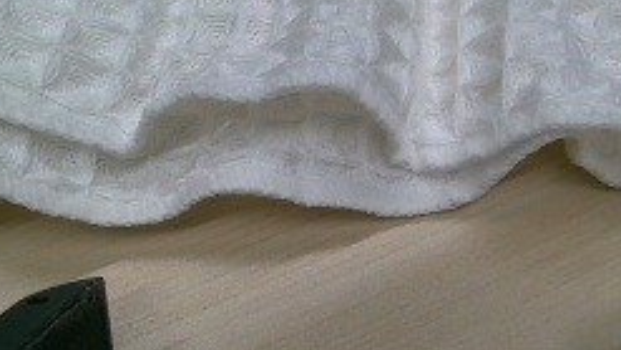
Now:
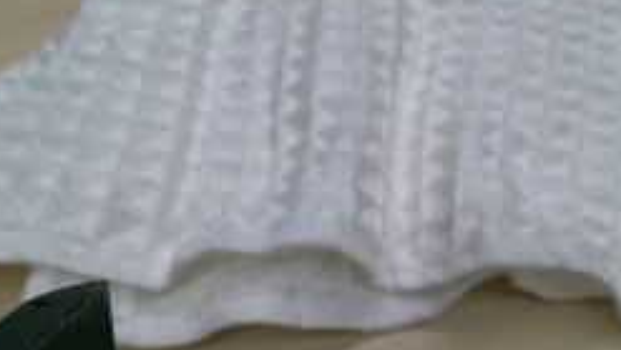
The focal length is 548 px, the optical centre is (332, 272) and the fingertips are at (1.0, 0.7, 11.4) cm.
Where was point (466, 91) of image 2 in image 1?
out of view
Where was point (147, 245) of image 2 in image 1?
[112, 102]
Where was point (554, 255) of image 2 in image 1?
out of view
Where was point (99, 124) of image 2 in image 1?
out of view
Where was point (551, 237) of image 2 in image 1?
out of view
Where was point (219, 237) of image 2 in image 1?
[202, 83]
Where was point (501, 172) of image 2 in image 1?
[561, 24]
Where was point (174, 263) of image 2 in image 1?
[145, 118]
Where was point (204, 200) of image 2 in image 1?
[187, 55]
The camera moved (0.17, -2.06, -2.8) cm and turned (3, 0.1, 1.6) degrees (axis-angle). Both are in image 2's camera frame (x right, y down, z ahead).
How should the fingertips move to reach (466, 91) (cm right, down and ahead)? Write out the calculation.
Match in image 1: out of view, so can't triangulate
Depth ≈ 16.6 cm
Right of the camera = (x − centre x) × depth / focal length = (466 − 332) × 16.6 / 548 = 4.1 cm
Down from the camera = (y − centre y) × depth / focal length = (91 − 272) × 16.6 / 548 = -5.5 cm
Offset = (right, down, depth) − fingertips = (4.1, -5.5, 16.6) − (1.0, 0.7, 11.4) = (3.1, -6.2, 5.2) cm
Is that point where the fingertips would close? no
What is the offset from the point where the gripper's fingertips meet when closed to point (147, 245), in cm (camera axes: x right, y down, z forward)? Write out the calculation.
Match in image 1: (112, 102)
Lens distortion: small
With the camera's turn undone = (112, 102) rotated by (-3, -0.1, -1.6) degrees = (110, 139)
Shift in y = 139 − 245 = -106 px
Pixels from centre = 139 − 272 = -133 px
Depth = (focal length × move down − pixels from centre × move ahead) / shift = (548 × (-2.06) − (-133) × (-2.8)) / (-106) = (-1128.88 − 372.4) / (-106) = -1501.28 / (-106) = 14.2 cm
Right of the camera = (x − centre x) × depth / focal length = (147 − 332) × 14.2 / 548 = -4.8 cm
Down from the camera = (y − centre y) × depth / focal length = (245 − 272) × 14.2 / 548 = -0.7 cm
Offset = (right, down, depth) − fingertips = (-4.8, -0.7, 14.2) − (1.0, 0.7, 11.4) = (-5.8, -1.4, 2.8) cm
Is that point where the fingertips would close? no
